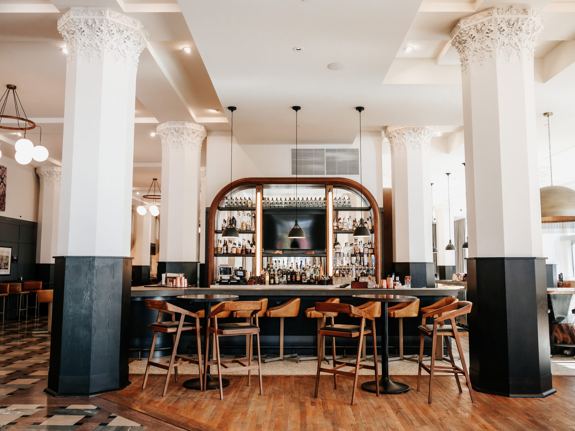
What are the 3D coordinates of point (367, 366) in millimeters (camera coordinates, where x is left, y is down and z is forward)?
(-824, 1552, 4715)

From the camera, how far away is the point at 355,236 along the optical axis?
9540 millimetres

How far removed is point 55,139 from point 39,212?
3.79 meters

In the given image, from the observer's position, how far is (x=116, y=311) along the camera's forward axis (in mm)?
4876

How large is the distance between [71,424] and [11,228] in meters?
10.1

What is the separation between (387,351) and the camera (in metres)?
4.90

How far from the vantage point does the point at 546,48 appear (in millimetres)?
6242

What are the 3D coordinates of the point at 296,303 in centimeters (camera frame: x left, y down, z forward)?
(-12, 124, 645)

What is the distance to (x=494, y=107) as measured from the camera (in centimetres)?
487

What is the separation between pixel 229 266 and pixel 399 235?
3.52 metres

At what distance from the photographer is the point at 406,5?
4467mm

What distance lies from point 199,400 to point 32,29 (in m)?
4.56

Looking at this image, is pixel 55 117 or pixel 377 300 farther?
pixel 55 117

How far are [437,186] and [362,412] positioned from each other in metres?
12.8

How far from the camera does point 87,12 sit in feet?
16.3

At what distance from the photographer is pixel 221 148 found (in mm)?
9851

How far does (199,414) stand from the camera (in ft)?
13.3

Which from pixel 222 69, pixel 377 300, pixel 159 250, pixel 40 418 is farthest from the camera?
pixel 159 250

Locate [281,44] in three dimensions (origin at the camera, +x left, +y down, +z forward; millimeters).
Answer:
(67, -1965, 5274)

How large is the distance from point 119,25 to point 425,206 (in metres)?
6.42

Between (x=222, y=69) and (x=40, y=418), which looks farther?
(x=222, y=69)

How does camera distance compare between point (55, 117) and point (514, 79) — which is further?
point (55, 117)

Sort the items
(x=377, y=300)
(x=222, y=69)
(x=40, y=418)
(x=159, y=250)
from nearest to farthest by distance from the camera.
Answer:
(x=40, y=418), (x=377, y=300), (x=222, y=69), (x=159, y=250)
